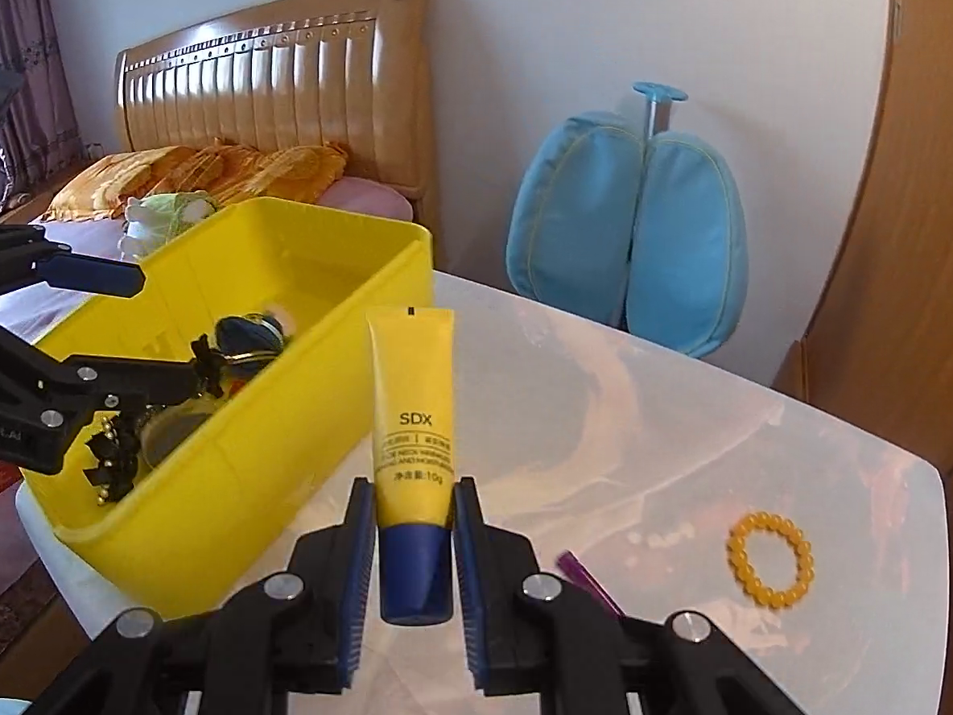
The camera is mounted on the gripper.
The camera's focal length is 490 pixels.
> How far from the camera would you say the yellow tube @ 410,339 is? [centimeters] Leave out the unit.
15.3
> the yellow tube @ 410,339, width
[centimeters] Leave out the unit.
2.1
> What's the camera's distance to the yellow bin? [centimeters] Leave out the unit.
25.2
> Let me check the distance from the yellow tube @ 410,339 to the yellow bin @ 212,506. [centimeters] Leave out the unit.
17.3
